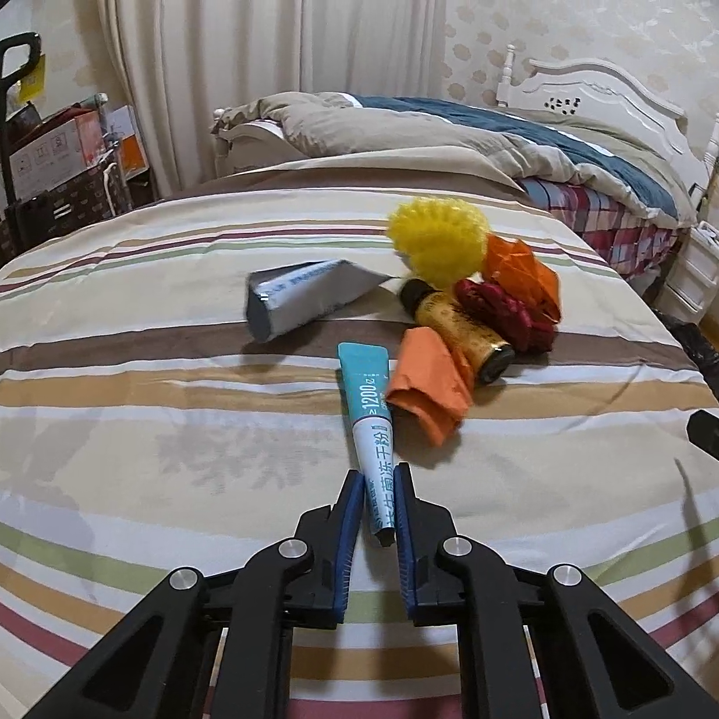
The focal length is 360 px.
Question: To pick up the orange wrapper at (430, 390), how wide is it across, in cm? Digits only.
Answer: 3.8

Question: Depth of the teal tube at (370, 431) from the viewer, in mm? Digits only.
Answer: 130

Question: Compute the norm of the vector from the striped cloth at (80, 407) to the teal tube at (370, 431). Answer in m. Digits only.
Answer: 0.159

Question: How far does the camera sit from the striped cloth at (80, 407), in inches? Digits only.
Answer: 5.7

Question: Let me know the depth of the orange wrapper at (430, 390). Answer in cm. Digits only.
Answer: 14.0

